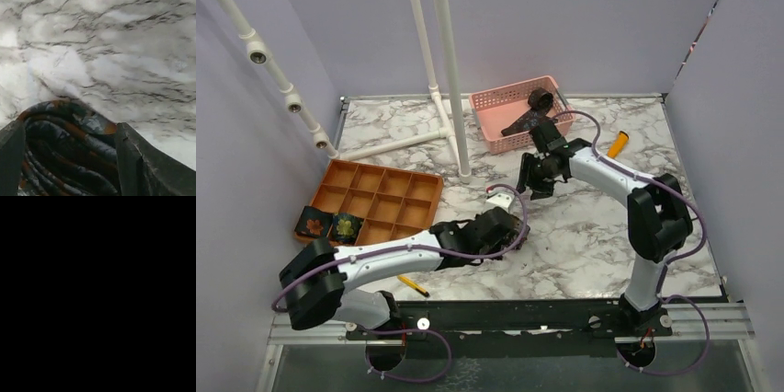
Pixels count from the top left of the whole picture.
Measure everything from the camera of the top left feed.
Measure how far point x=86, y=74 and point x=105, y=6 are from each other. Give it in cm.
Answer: About 4.8 cm.
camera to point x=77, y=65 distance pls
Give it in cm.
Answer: About 19.2 cm.
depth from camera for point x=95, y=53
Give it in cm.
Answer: About 18.2 cm.
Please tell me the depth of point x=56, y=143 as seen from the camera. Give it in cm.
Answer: About 19.4 cm.
